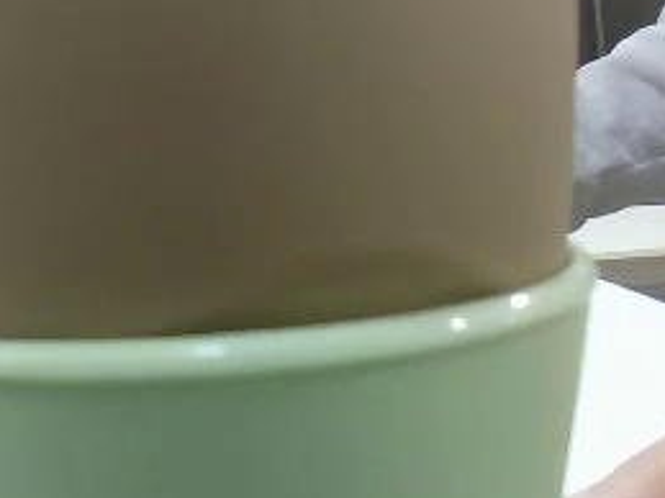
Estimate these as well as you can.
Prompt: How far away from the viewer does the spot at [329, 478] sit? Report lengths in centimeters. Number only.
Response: 6

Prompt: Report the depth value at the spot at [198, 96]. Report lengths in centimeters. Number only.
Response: 6

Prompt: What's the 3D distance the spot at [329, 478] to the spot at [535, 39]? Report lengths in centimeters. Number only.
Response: 4

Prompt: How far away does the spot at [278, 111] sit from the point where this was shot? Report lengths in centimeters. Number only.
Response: 6

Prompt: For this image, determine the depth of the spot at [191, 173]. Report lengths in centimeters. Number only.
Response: 6

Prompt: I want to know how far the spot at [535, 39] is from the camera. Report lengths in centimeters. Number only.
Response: 7

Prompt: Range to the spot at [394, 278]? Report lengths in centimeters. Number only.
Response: 6

